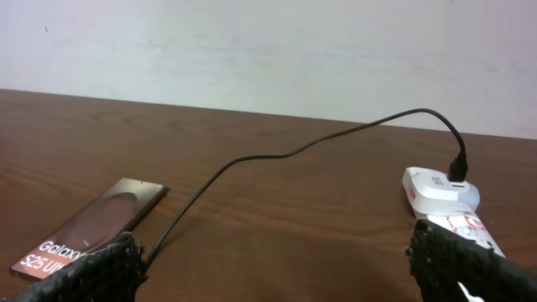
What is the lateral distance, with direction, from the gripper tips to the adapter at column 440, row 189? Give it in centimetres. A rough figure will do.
20 right
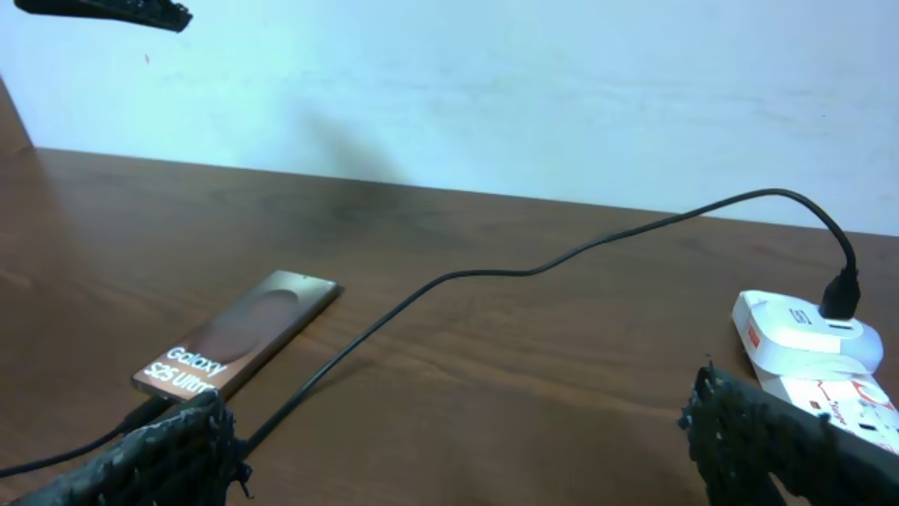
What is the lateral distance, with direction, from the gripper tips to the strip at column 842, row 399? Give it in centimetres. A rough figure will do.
24 right
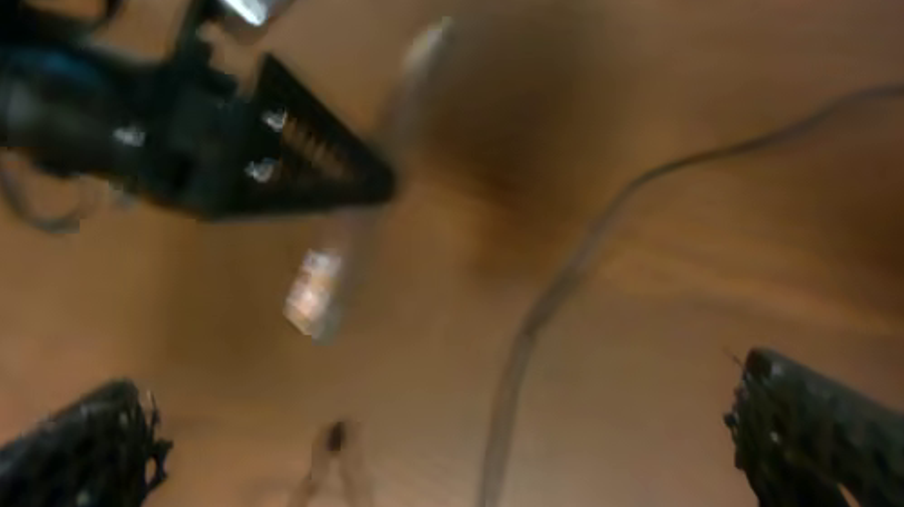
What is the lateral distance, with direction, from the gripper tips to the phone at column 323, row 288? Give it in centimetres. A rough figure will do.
5 left
